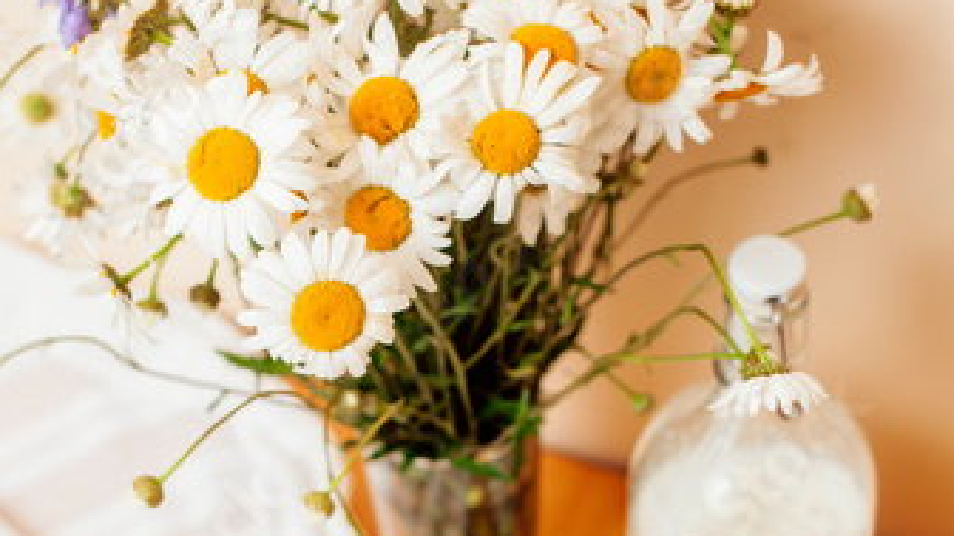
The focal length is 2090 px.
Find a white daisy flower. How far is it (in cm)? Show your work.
Position in the image: (228, 163)
Endpoints: (194, 89), (265, 245)
Span in pixels = √((265 - 194)² + (245 - 89)²) = 171 px
True span ≈ 5.8 cm
Distance from the camera = focal length · true span / span in pixels = 2090 · 5.8 / 171 = 70.9 cm
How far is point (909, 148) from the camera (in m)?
0.876
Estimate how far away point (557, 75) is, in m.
0.712
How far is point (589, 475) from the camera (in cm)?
110.0
